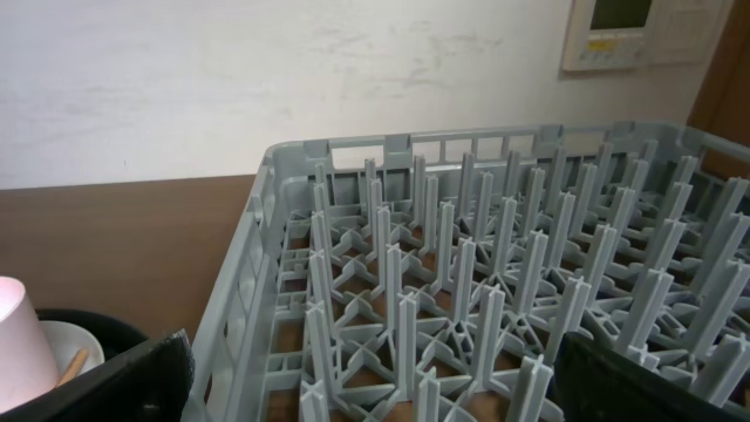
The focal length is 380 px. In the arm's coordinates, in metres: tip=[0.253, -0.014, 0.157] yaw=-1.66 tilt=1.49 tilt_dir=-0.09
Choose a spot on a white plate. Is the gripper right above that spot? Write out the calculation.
White plate: at (68, 339)
Going straight down, the gripper lands: below the image
Error right in the image ≈ -0.249 m
Error up in the image ≈ 0.142 m
Image right, in the arm's axes = (cos(yaw), sin(yaw)) = (cos(-1.66), sin(-1.66)) = (-0.089, -0.996)
Image up, in the arm's axes = (-sin(yaw), cos(yaw)) = (0.996, -0.089)
Move = error right · image right + error up · image up = -0.249 · (-0.089, -0.996) + 0.142 · (0.996, -0.089) = (0.164, 0.235) m
Goal = tip + move = (0.253, -0.014) + (0.164, 0.235) = (0.417, 0.221) m
Length of the move = √(0.164² + 0.235²) = 0.287 m
Lined up (within 0.02 m)? 0.287 ≥ 0.02, so no
